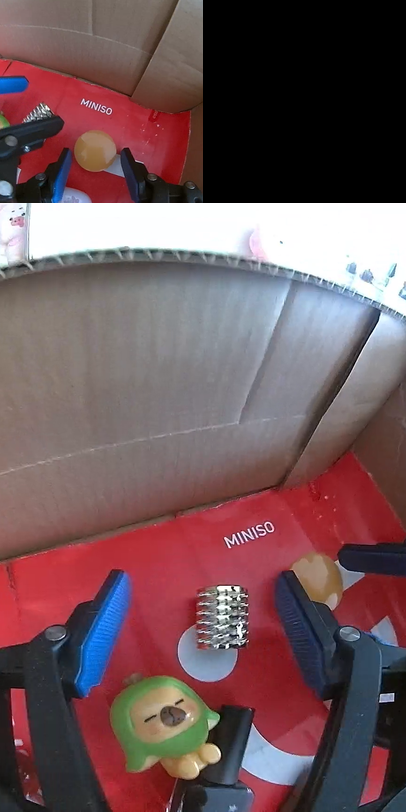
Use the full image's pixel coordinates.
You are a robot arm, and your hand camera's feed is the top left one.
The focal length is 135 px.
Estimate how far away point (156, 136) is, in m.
0.135
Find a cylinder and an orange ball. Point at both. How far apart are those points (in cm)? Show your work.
Cylinder: pixel (39, 112), depth: about 11.0 cm
Orange ball: pixel (94, 150), depth: about 11.2 cm
Difference across the image: about 5.8 cm
Depth difference = 11.2 - 11.0 = 0.2 cm
Distance = sqrt(difference across the image^2 + depth difference^2) = sqrt(5.8^2 + 0.2^2) = 5.8 cm
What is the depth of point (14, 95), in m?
0.143
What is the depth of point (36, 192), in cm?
6.1
